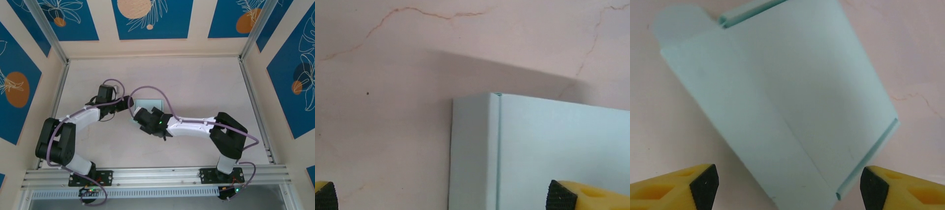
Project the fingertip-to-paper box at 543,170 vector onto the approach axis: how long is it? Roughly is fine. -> 0.05 m
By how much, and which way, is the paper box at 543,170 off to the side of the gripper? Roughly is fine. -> Right 0.06 m
